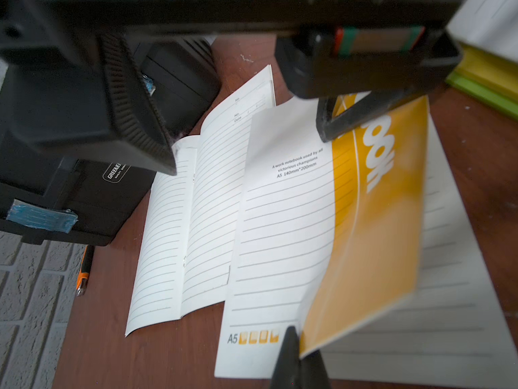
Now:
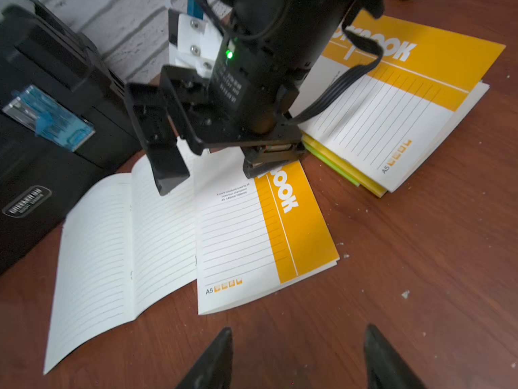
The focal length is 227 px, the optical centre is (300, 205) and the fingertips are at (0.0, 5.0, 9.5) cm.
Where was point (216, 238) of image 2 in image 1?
[256, 242]
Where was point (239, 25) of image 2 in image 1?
out of view
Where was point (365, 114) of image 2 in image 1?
out of view
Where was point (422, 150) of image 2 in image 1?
out of view
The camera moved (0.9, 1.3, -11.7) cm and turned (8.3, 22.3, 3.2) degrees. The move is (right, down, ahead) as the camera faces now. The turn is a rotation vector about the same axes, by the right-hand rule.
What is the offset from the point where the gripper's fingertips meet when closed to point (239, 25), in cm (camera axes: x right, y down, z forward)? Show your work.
Same point in image 1: out of view, so can't triangulate
Estimated depth ~ 15.0 cm
Right of the camera ~ -4.0 cm
Down from the camera ~ -11.1 cm
From the fingertips = (right, down, depth) - fingertips = (-4.0, -11.1, 15.0) - (0.0, 5.0, 9.5) = (-4.0, -16.1, 5.5) cm
Between the fingers? no
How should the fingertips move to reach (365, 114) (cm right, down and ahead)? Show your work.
Same point in image 1: out of view, so can't triangulate
Estimated depth ~ 23.2 cm
Right of the camera ~ 6.7 cm
Down from the camera ~ -8.7 cm
From the fingertips = (right, down, depth) - fingertips = (6.7, -8.7, 23.2) - (0.0, 5.0, 9.5) = (6.7, -13.7, 13.7) cm
Between the fingers? no
